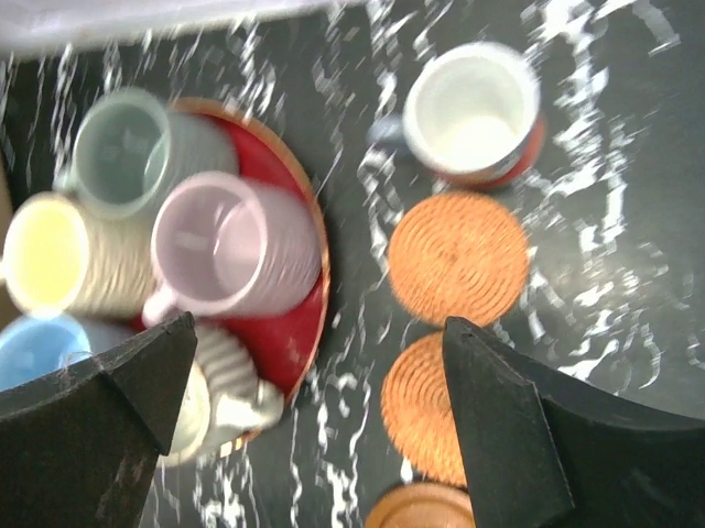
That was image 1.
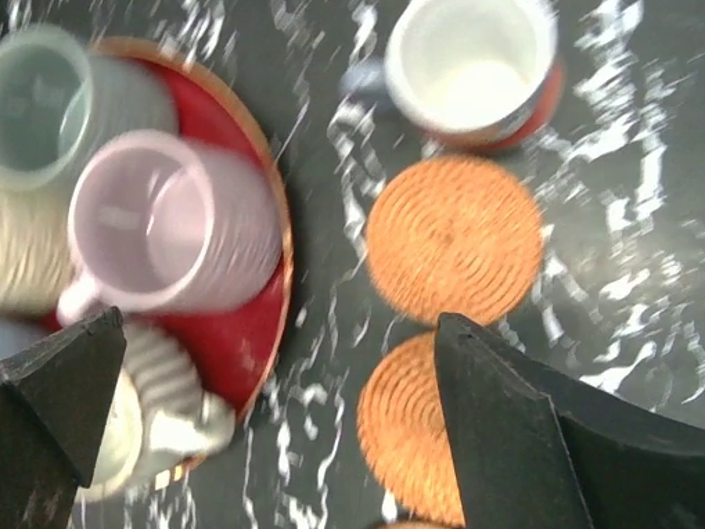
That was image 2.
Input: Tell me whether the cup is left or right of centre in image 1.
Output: Left
